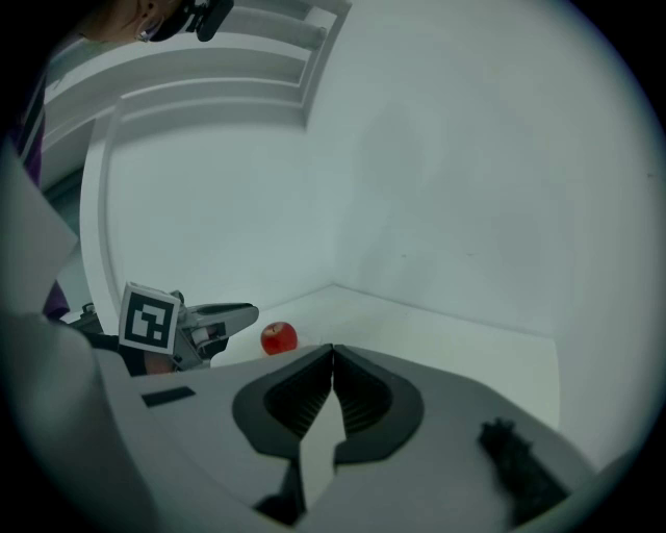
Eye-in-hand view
**Question:** Estimate depth: the spot at pixel (216, 297).
**Answer:** Roughly 51.4 centimetres

**Question:** Distance of the spot at pixel (469, 205) from the lens?
**Answer:** Roughly 26.1 centimetres

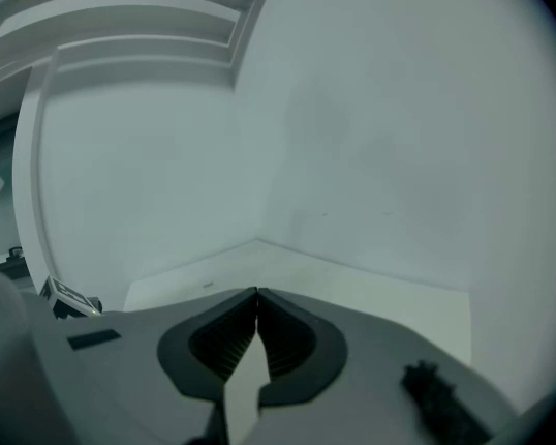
**Question:** Estimate depth: the spot at pixel (395, 156).
**Answer:** Roughly 29.2 centimetres

**Question:** Distance of the spot at pixel (242, 119) from the lens?
**Answer:** Roughly 64.4 centimetres

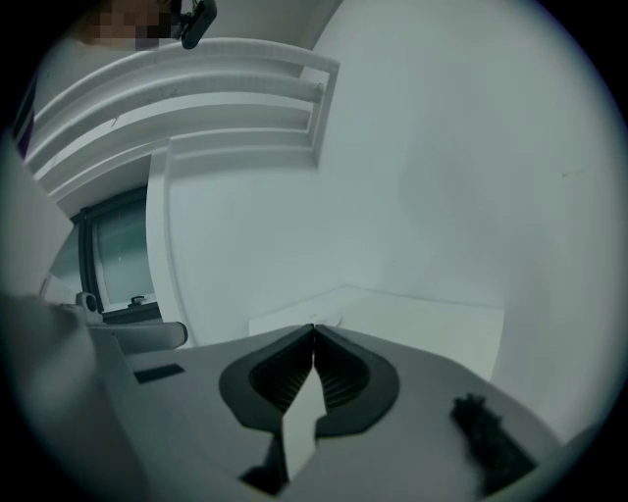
**Question:** Estimate depth: the spot at pixel (340, 137).
**Answer:** Roughly 67.8 centimetres

**Question:** Distance of the spot at pixel (380, 271) from the lens?
**Answer:** Roughly 65.4 centimetres

